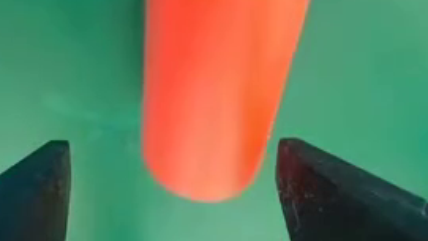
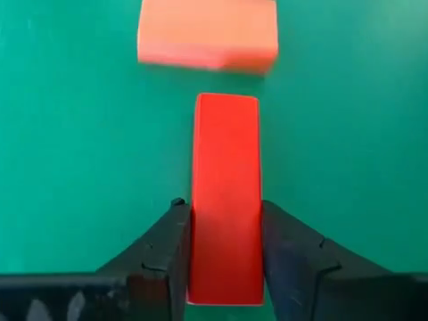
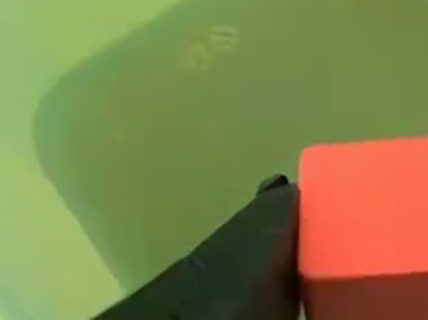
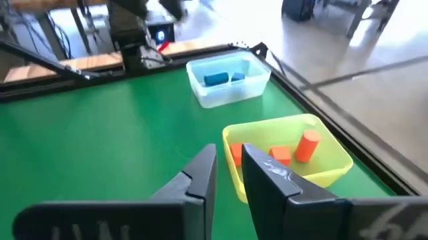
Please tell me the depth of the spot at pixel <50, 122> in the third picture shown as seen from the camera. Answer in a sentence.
It's 159 millimetres away.
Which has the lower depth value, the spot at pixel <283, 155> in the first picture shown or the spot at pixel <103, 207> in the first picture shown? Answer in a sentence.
Pretty sure it's the spot at pixel <283, 155> in the first picture shown.
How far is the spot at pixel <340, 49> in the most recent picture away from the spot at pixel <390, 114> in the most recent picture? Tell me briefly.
Best guess: 1144 millimetres.
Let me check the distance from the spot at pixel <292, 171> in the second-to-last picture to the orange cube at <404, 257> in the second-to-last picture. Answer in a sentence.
I'd say 80 millimetres.
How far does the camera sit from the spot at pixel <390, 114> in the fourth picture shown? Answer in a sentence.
It's roughly 1749 millimetres from the lens.
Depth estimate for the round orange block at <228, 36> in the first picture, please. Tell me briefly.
Maybe 95 millimetres.
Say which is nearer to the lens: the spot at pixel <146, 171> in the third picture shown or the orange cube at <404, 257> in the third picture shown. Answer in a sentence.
The orange cube at <404, 257> in the third picture shown is closest.
